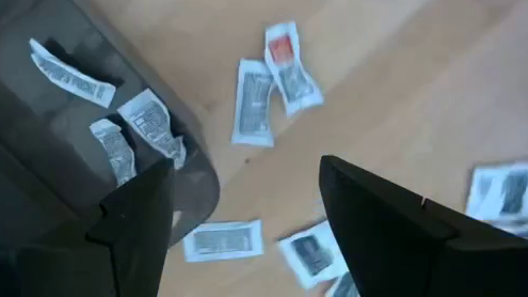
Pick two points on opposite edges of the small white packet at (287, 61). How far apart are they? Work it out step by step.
Actual size: about 6.3 cm
Edge pixels: (273, 25), (305, 108)
Size in pixels = sqrt((305 - 273)^2 + (108 - 25)^2) = 89 px
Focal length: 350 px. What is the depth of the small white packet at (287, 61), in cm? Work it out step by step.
Distance = focal length * actual size / size in pixels = 350 * 6.3 / 89 = 24.8 cm
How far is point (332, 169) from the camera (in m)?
0.096
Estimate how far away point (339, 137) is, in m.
0.255
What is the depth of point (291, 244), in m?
0.276
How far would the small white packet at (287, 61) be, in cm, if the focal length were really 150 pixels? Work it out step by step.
Distance = focal length * actual size / size in pixels = 150 * 6.3 / 89 = 10.6 cm
